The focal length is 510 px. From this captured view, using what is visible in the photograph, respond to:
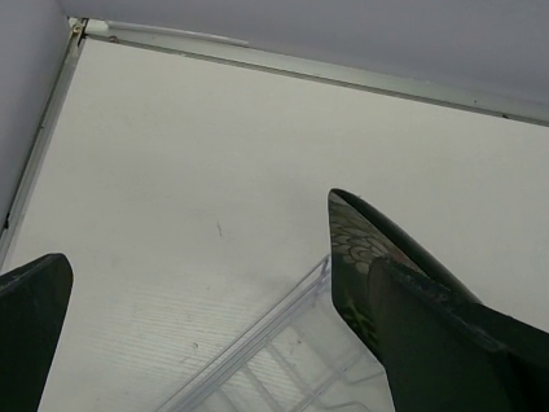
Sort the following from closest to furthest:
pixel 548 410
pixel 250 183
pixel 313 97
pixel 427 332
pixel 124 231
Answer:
pixel 548 410 < pixel 427 332 < pixel 124 231 < pixel 250 183 < pixel 313 97

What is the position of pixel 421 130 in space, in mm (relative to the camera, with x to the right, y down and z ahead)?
(160, -83, 565)

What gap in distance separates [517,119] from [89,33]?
500mm

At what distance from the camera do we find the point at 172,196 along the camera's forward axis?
50.6cm

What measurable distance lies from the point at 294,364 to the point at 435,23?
0.364 metres

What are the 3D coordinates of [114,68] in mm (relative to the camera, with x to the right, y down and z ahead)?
(-177, -153, 549)

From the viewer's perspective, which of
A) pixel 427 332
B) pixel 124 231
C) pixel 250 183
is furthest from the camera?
pixel 250 183

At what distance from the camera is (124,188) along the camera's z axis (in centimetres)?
50.3

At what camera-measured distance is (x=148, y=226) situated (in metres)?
0.493

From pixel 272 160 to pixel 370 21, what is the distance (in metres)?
0.176

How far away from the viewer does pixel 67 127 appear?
51.9 cm

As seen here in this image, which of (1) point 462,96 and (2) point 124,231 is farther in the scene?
(1) point 462,96

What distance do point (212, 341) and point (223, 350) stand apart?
13 millimetres

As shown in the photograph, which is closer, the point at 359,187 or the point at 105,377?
the point at 105,377

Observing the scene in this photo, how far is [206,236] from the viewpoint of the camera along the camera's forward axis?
497mm

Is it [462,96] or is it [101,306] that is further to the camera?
[462,96]

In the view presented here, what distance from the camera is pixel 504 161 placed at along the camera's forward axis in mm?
563

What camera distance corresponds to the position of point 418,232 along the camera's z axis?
0.524 m

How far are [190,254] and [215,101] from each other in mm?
172

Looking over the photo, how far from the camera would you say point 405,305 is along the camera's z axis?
0.397 feet

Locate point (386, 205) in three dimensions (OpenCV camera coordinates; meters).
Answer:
(0.114, -0.001, 0.530)

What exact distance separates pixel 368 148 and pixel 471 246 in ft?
0.476

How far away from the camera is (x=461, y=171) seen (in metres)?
0.553
